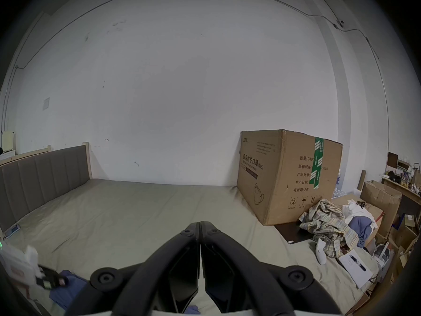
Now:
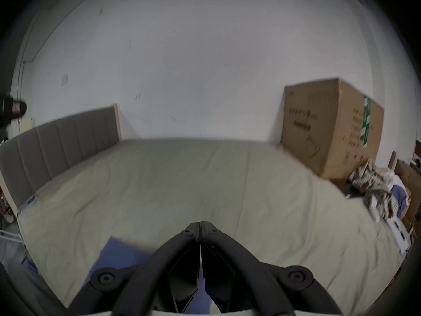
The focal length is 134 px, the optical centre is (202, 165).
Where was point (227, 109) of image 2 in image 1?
[185, 157]
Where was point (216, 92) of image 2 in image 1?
[175, 141]
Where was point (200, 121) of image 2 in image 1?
[161, 167]
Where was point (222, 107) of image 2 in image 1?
[181, 155]
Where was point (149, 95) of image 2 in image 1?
[117, 139]
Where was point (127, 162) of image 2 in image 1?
[93, 206]
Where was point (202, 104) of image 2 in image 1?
[162, 151]
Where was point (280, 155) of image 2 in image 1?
[230, 201]
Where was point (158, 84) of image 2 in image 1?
[125, 129]
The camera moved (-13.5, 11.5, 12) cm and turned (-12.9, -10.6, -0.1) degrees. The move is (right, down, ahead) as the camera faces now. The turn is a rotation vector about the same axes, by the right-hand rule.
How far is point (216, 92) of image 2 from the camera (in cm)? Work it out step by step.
In image 1: (175, 141)
Lens distortion: too large to triangulate
Depth ≈ 94.9 cm
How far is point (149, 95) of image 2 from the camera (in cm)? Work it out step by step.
In image 1: (117, 139)
Lens distortion: too large to triangulate
Depth ≈ 101.1 cm
